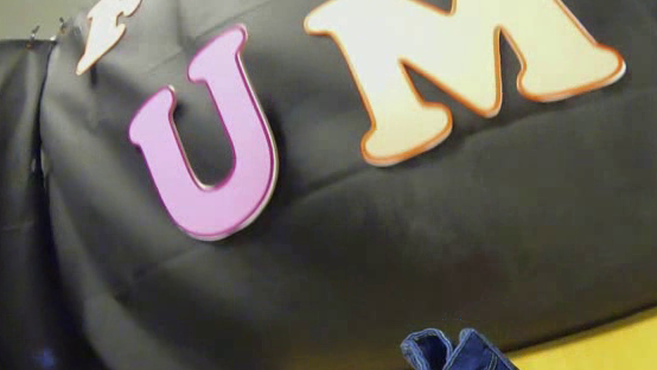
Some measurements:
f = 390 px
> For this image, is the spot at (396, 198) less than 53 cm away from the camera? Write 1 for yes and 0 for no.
1
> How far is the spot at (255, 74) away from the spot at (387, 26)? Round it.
About 14 cm, straight-line.
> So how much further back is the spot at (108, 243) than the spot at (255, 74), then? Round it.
Around 10 cm deeper.
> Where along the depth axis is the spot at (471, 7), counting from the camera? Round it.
I'd say 31 cm.
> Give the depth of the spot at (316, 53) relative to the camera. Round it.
It's roughly 36 cm from the lens.
